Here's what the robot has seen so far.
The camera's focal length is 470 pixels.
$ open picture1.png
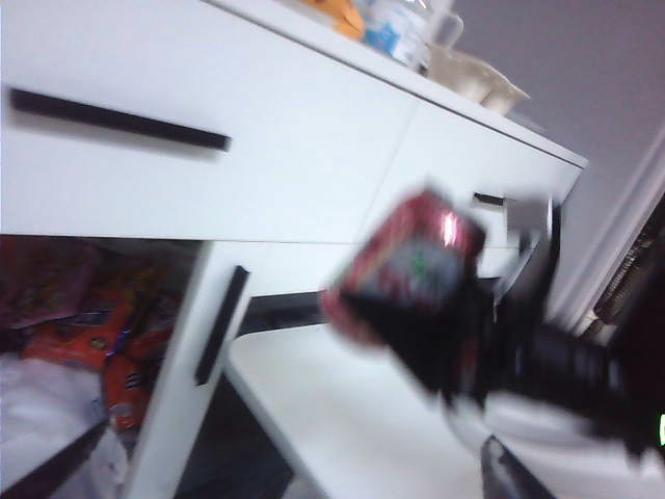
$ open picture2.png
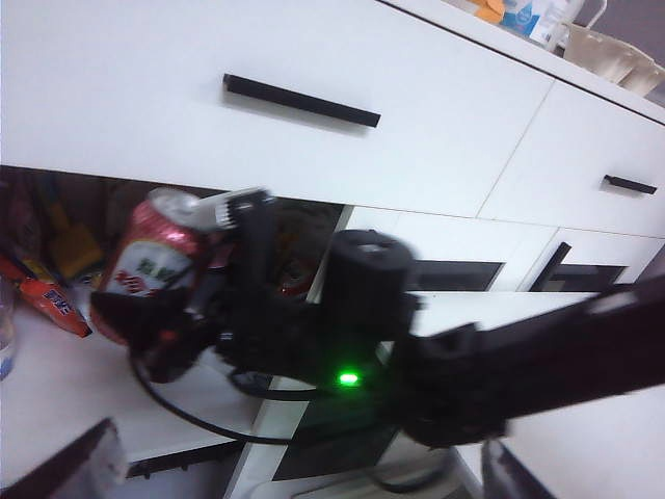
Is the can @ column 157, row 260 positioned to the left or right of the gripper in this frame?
left
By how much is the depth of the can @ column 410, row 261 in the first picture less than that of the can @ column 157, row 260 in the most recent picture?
5.2 cm
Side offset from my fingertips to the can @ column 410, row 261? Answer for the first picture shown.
right: 4.8 cm
